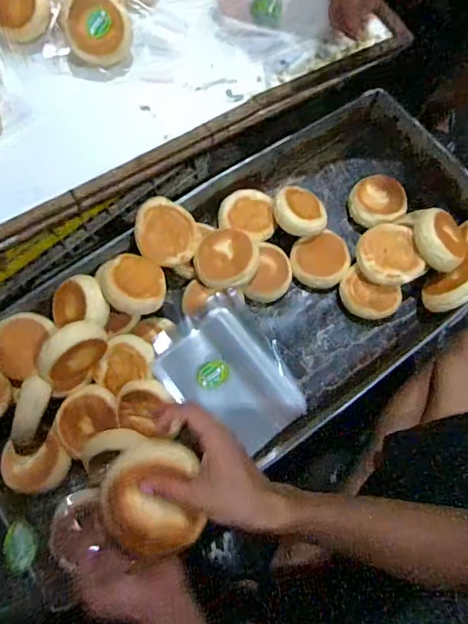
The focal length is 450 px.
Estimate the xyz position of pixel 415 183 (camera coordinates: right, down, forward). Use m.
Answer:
(0.317, -0.225, 0.782)

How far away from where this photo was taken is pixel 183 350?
641 mm

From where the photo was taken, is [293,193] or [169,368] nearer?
[169,368]

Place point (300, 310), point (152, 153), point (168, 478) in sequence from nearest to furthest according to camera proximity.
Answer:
1. point (168, 478)
2. point (152, 153)
3. point (300, 310)

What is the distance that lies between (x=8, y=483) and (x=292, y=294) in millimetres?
485

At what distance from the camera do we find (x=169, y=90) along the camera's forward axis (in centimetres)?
67.5

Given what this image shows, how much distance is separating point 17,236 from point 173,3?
1.436 ft

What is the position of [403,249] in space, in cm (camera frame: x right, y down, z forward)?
(25.4, -9.3, 67.3)

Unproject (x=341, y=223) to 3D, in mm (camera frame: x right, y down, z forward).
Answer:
(184, -152, 769)

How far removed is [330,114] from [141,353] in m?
0.520

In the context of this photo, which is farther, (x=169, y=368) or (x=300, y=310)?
(x=300, y=310)

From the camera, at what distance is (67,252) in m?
0.816

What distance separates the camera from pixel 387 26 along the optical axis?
728mm

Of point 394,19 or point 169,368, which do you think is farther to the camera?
point 394,19

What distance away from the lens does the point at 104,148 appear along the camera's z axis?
0.653 m

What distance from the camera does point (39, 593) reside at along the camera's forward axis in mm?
453

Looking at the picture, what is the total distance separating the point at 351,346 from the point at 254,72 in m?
0.450

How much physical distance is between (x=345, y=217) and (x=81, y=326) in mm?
465

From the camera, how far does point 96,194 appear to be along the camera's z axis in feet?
2.033

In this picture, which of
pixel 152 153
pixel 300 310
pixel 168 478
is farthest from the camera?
pixel 300 310

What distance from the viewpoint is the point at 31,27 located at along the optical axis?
2.184 ft

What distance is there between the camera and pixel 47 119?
2.145 ft

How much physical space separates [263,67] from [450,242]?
1.285ft
